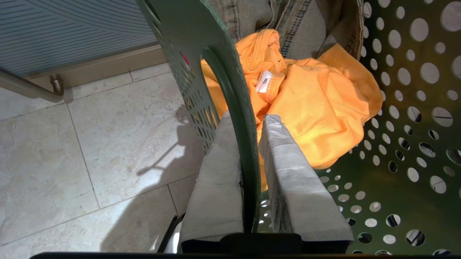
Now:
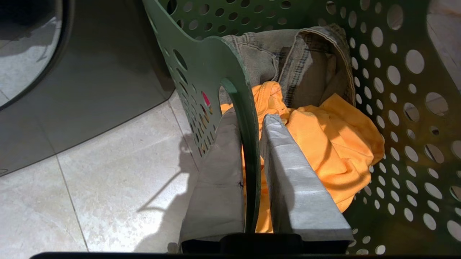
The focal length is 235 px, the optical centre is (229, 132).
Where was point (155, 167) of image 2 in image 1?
[156, 133]
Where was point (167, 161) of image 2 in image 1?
[168, 128]
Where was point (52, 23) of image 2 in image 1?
out of view
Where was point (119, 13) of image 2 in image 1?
out of view
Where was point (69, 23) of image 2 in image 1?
out of view
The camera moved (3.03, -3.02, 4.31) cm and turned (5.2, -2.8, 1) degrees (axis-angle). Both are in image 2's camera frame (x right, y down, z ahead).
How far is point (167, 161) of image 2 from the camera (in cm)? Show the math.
In image 1: (168, 128)
Lens distortion: small
Without the rotation = (168, 128) rotated by (-5.2, 2.8, -1) degrees = (180, 150)
Parallax in x = 180 - 167 = 13 px
Pixels from centre = 180 - 229 = -49 px
Depth = (focal length * move right - pixels from centre * move ahead) / parallax = (235 * 3.03 - (-49) * 4.31) / 13 = (712.05 - (-211.19)) / 13 = 923.24 / 13 = 71.0 cm
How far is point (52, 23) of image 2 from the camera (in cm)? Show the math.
In image 1: out of view, so can't triangulate
Depth ~ 32.0 cm
